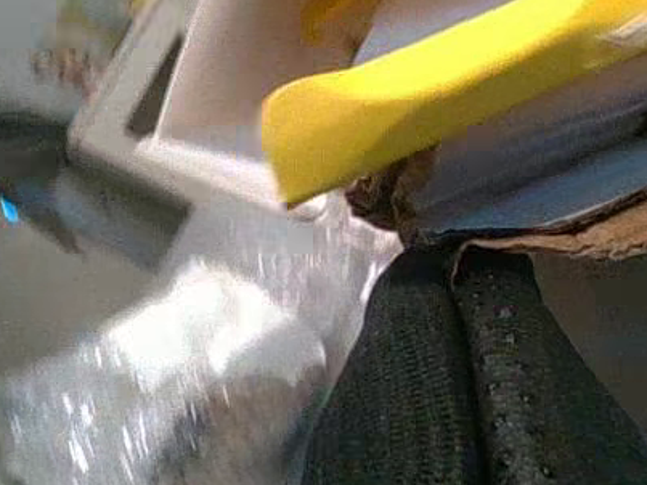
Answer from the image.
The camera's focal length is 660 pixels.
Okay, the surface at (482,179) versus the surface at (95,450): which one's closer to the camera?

The nearer one is the surface at (482,179).

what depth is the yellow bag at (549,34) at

About 7.3 cm.

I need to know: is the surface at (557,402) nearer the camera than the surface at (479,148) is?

Yep.

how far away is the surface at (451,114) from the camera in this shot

Roughly 7.7 cm from the viewpoint.

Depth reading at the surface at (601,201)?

It's roughly 8.7 cm from the lens.

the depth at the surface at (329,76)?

I'd say 8.3 cm.

